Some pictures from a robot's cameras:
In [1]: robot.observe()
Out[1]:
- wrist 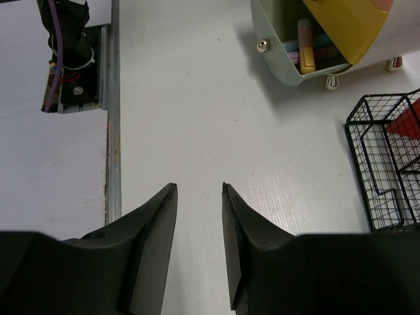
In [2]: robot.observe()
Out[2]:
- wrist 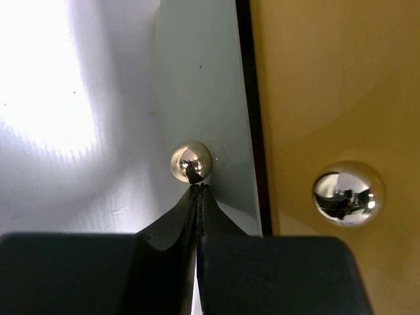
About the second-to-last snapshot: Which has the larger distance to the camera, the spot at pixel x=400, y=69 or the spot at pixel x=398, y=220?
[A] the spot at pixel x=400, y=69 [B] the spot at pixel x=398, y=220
[A] the spot at pixel x=400, y=69
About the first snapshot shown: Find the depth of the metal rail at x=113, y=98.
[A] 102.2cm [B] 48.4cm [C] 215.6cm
[B] 48.4cm
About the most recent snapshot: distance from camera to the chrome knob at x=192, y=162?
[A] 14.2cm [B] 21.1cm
[A] 14.2cm
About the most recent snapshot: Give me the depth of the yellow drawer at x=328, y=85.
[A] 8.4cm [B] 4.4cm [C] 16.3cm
[A] 8.4cm
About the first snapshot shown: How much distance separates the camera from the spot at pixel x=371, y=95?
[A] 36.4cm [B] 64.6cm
[A] 36.4cm
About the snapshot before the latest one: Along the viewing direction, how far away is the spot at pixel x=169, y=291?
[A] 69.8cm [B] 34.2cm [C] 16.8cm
[B] 34.2cm
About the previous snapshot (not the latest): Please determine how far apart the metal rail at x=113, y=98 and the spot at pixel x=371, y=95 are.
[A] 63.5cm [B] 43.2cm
[B] 43.2cm
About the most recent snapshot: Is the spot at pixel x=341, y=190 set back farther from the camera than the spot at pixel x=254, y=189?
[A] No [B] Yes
[A] No
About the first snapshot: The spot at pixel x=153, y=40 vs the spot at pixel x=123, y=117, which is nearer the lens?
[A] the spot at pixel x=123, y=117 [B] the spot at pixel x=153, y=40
[A] the spot at pixel x=123, y=117
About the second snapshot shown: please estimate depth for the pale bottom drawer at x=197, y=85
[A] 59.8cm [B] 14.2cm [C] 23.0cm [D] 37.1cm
[B] 14.2cm
